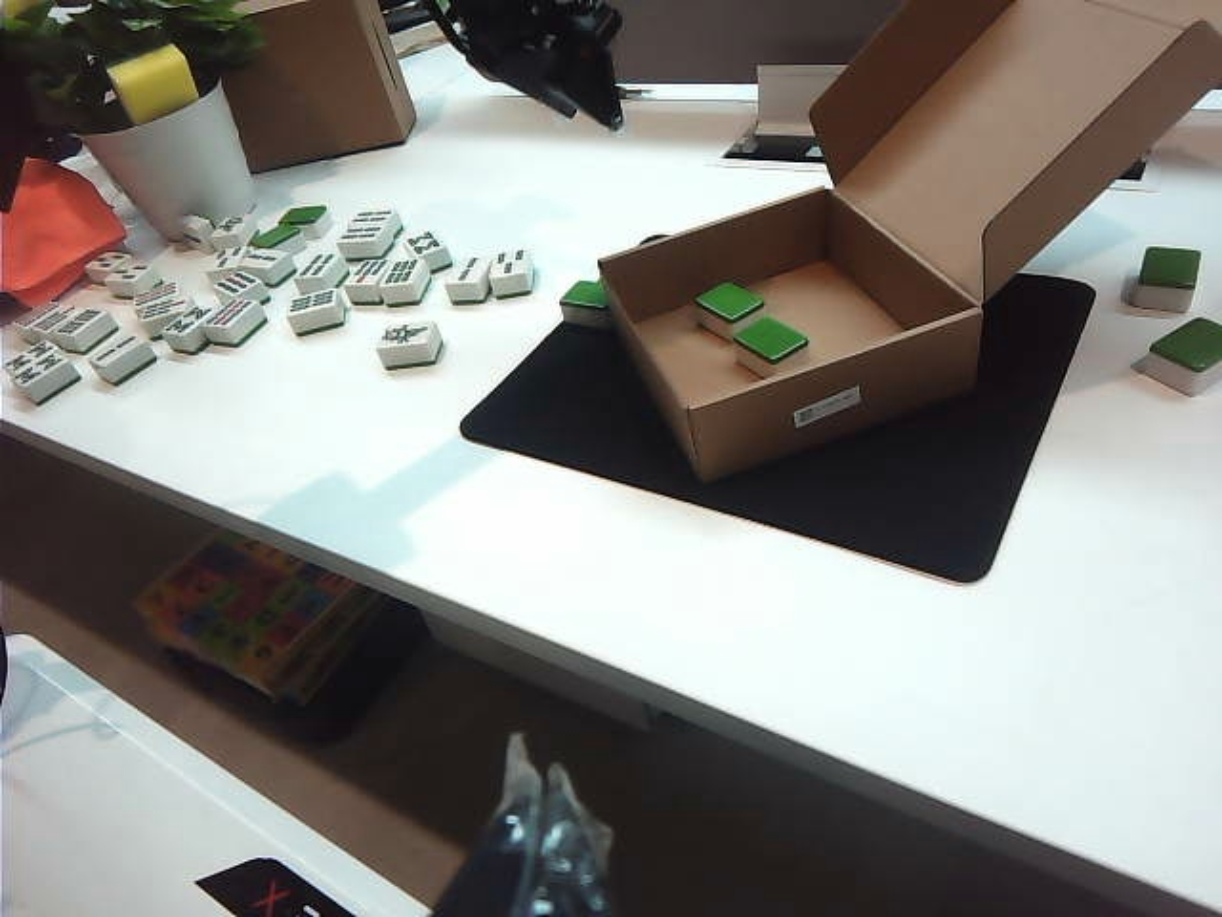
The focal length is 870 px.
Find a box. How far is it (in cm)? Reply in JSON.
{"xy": [986, 115], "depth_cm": 57.4}
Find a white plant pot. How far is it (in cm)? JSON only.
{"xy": [180, 163], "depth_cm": 92.0}
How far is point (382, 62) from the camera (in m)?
1.043
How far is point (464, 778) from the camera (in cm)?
127.1
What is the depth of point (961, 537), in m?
0.466
